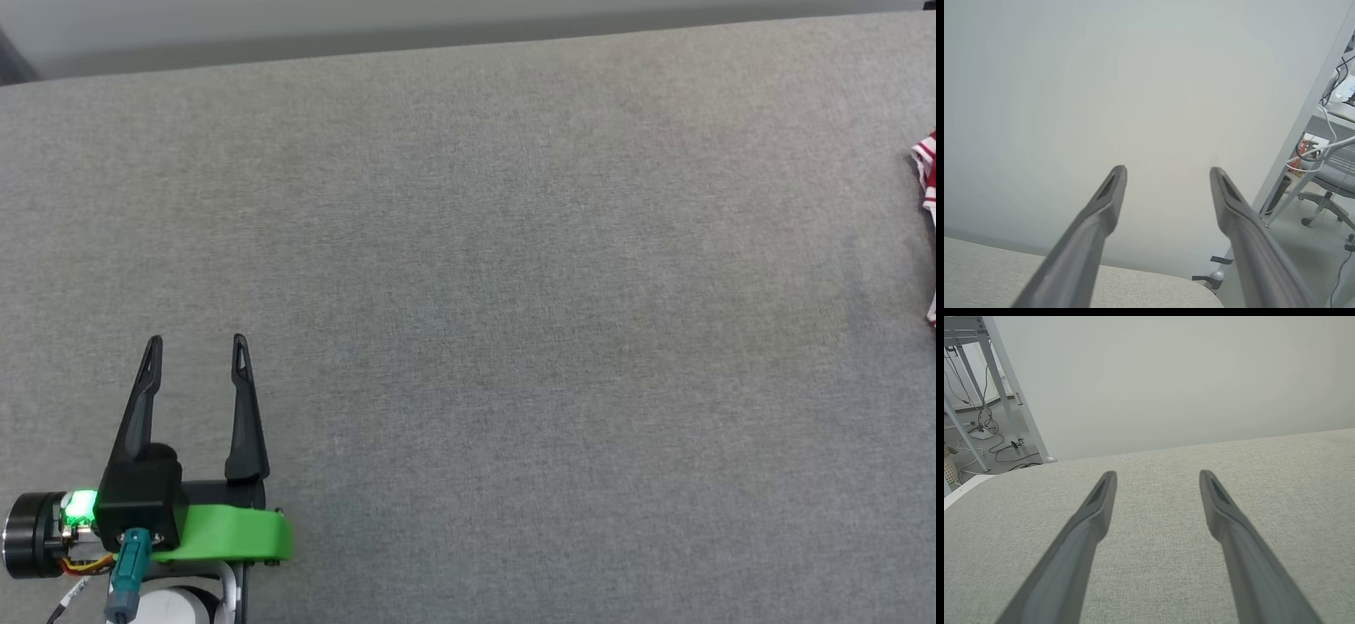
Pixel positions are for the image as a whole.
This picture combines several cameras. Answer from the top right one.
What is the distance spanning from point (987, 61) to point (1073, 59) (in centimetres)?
18.2

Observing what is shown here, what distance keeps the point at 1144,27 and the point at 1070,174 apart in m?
0.361

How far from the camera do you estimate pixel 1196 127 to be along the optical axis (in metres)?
0.462

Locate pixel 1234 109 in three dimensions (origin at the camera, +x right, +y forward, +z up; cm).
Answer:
(18.2, 44.4, 9.6)

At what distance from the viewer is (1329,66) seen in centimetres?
39.3

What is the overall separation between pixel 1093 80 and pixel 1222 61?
0.266m

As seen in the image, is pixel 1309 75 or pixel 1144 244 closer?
pixel 1309 75

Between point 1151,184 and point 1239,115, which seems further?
point 1151,184

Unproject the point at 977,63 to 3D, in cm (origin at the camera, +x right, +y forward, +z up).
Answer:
(-35.7, 44.1, 18.7)

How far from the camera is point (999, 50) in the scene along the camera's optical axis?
430 mm

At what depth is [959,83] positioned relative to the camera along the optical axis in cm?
45.6

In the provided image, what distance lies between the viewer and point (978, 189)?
1.765 feet

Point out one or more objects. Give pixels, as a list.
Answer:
- chair (1336, 184)

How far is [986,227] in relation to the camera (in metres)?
0.575

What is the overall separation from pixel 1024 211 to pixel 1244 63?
24.67 inches

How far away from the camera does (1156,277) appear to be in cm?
42.4

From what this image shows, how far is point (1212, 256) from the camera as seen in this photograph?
0.586 m
